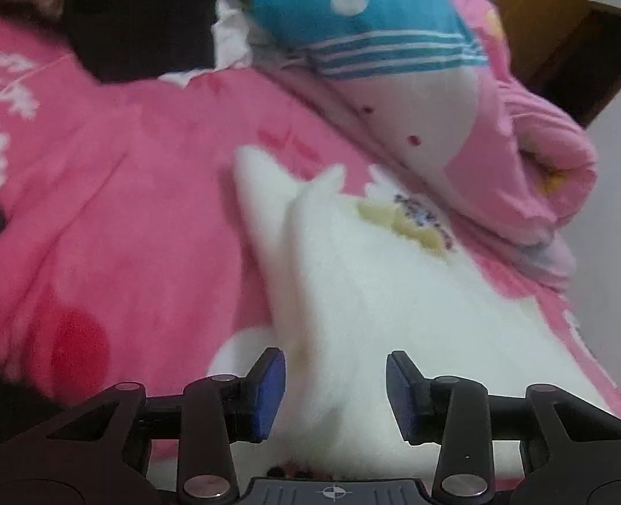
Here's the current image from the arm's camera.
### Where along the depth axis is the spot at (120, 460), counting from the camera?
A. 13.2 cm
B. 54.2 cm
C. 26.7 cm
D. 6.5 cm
D. 6.5 cm

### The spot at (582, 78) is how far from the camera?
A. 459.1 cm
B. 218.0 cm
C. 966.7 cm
B. 218.0 cm

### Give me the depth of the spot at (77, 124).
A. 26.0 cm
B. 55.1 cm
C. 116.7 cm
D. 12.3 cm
A. 26.0 cm

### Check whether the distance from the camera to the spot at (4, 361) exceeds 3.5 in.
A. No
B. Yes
B. Yes

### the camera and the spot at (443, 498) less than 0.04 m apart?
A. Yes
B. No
B. No

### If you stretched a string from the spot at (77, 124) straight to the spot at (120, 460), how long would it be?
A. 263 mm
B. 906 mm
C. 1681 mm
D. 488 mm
A. 263 mm

